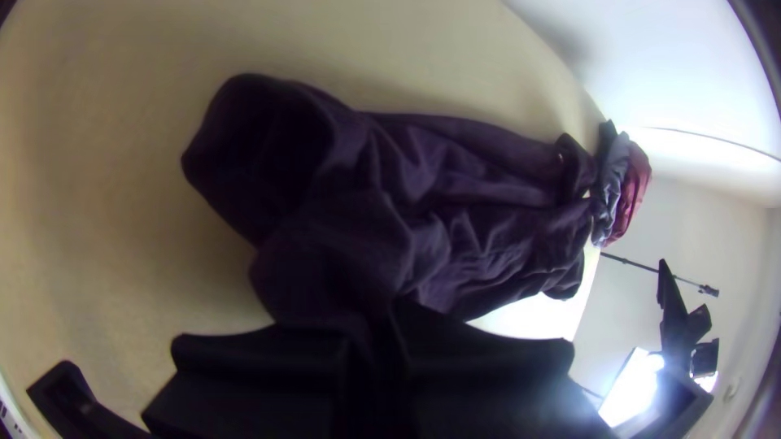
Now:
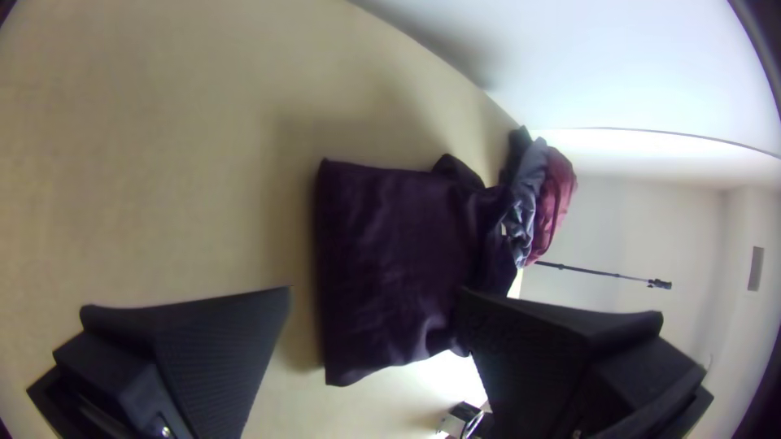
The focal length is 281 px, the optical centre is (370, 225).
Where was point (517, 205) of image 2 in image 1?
[606, 188]
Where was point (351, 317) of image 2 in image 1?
[513, 252]
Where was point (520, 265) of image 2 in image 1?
[599, 245]
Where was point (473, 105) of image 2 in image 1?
[575, 99]
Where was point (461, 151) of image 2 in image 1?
[570, 135]
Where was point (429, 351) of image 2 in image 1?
[553, 293]
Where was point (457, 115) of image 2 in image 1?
[568, 105]
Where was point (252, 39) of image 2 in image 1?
[448, 20]
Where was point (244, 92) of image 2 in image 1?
[449, 61]
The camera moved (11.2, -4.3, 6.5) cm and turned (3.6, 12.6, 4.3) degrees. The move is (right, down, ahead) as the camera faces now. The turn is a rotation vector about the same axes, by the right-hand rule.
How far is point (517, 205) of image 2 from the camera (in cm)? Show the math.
Same point in image 1: (606, 188)
Lens distortion: too large to triangulate
Depth ≈ 46.9 cm
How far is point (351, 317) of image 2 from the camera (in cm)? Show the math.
Same point in image 1: (513, 252)
Lens distortion: too large to triangulate
Depth ≈ 24.0 cm
